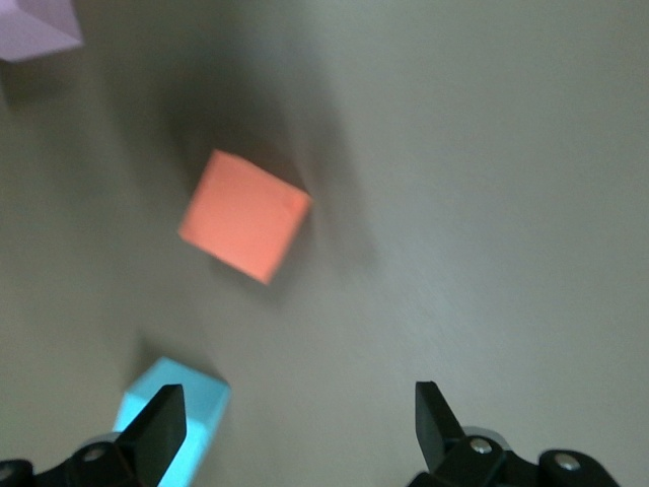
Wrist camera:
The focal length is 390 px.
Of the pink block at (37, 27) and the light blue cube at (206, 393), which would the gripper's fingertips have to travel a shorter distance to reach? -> the light blue cube
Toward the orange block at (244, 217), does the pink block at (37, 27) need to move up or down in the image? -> down
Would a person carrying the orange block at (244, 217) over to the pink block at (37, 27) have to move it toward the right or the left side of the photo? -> left
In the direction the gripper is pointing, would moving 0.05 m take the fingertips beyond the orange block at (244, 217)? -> no
